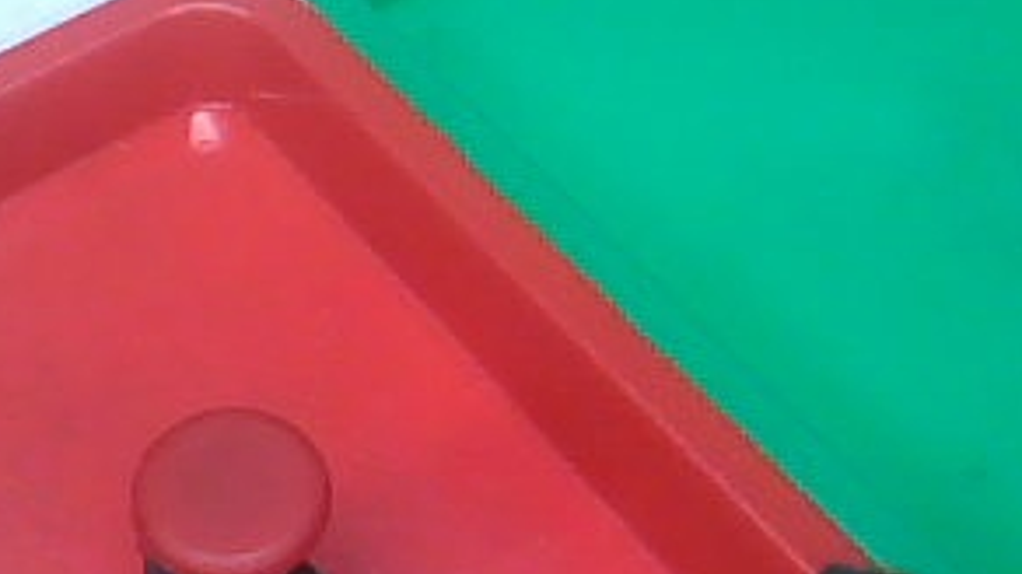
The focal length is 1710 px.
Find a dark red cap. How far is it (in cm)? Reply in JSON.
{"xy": [232, 488], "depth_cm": 32.0}
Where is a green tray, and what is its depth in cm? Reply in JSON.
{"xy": [971, 103], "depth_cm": 47.9}
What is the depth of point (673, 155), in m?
0.471
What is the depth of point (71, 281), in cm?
44.8
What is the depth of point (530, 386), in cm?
41.5
